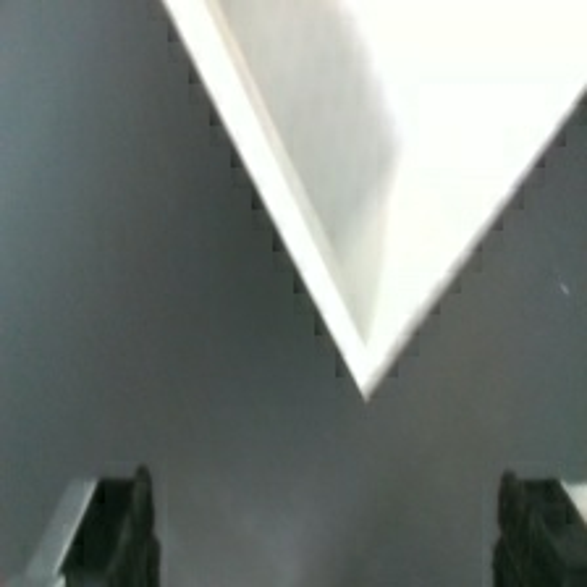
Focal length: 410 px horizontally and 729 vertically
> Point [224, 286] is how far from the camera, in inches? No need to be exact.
Approximately 5 in
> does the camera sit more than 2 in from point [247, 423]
Yes
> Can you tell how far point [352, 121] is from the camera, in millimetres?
Approximately 128 mm
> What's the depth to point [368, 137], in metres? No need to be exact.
Approximately 0.13 m
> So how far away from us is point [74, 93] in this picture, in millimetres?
Approximately 119 mm
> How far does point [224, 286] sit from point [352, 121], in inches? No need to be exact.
Approximately 2 in
